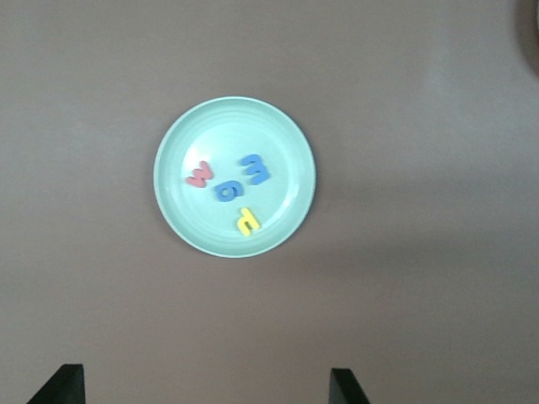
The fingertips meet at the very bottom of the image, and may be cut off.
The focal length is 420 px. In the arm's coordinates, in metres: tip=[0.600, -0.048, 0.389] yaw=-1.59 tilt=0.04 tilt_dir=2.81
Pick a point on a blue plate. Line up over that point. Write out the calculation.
Blue plate: at (234, 162)
Spot straight below the gripper: (230, 242)
Gap right in the image: about 0.007 m
Gap up in the image: about 0.102 m
Image right, in the arm's axes = (cos(yaw), sin(yaw)) = (cos(-1.59), sin(-1.59)) = (-0.019, -1.000)
Image up, in the arm's axes = (-sin(yaw), cos(yaw)) = (1.000, -0.019)
Move = gap right * image right + gap up * image up = 0.007 * (-0.019, -1.000) + 0.102 * (1.000, -0.019) = (0.102, -0.009) m
Goal = tip + move = (0.600, -0.048) + (0.102, -0.009) = (0.702, -0.057) m
Length of the move = sqrt(0.102^2 + (-0.009)^2) = 0.102 m
Lined up to begin with (within 0.02 m)? 0.102 >= 0.02, so no
